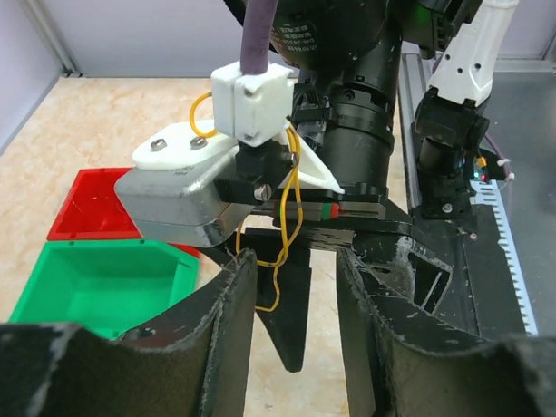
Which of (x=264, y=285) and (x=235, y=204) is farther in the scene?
(x=264, y=285)

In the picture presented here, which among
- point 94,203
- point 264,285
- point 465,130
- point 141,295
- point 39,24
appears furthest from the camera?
point 39,24

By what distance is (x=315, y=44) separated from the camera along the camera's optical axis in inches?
6.52

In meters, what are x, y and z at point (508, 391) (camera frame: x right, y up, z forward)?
(0.019, -0.015, 0.031)

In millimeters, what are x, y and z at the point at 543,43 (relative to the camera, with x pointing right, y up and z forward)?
(514, 318, 725)

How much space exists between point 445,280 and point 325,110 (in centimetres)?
11.2

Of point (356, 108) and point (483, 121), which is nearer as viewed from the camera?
point (356, 108)

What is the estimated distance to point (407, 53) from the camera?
0.78 m

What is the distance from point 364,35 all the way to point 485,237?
0.44m

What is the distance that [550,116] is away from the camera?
644mm

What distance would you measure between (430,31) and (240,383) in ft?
0.66

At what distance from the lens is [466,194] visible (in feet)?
1.80

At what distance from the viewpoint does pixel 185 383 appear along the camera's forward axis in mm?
55

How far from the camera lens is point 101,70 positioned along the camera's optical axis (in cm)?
90.9

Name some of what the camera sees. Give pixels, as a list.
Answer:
- yellow cable (293, 208)

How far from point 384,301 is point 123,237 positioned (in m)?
0.44

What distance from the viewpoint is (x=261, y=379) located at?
17.42 inches

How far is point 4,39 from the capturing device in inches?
29.49
